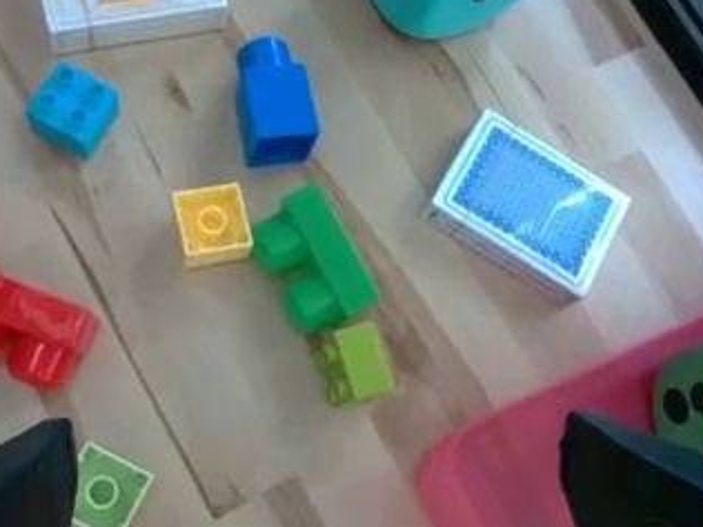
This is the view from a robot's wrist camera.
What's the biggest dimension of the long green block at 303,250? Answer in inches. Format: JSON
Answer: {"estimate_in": 2.3}
